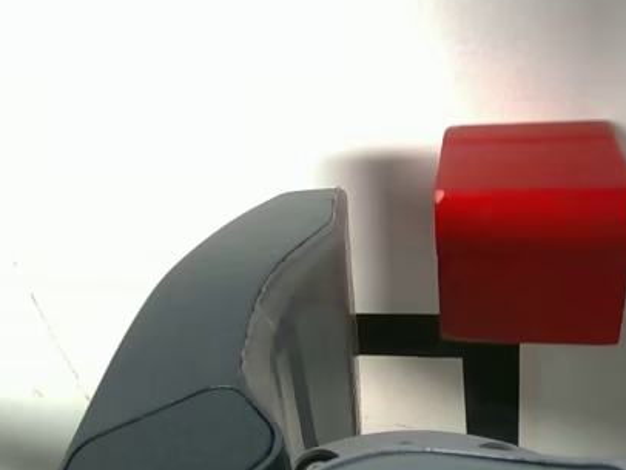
What is the true 3D distance from the red cube at (535, 233) to the spot at (45, 358)? Give it in centimetres.
21 cm.

Please determine how far apart the spot at (244, 225) and the spot at (222, 196) are. Give it in centimetres.
8 cm.

I want to know how far the red cube at (535, 233) is from the camera. Give it in centimetres.
12 cm.

Please report how much more distance separates the camera from the spot at (45, 358) than from the spot at (595, 147). Give it in centimetres.
12 cm.

Checking: how far is the spot at (261, 36) from the spot at (526, 401)? Give it in centimetres.
14 cm.

What's the spatial distance between the spot at (178, 63) and the spot at (595, 147)? Give it in centimetres.
11 cm.

what depth is the spot at (222, 196) at
Give it in centimetres.
19 cm.

Estimate depth: the spot at (261, 36). Give it in centimetres.
16 cm.

